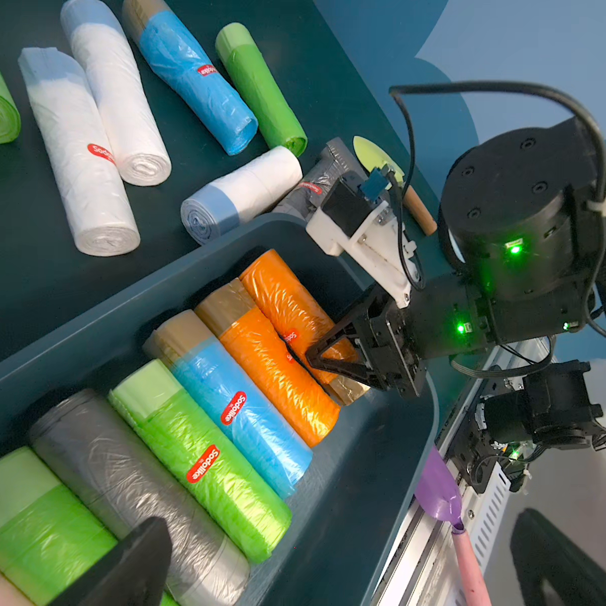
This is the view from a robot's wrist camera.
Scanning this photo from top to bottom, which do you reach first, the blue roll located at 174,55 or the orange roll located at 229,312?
the blue roll
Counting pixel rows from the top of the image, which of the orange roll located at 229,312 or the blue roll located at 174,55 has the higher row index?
the orange roll
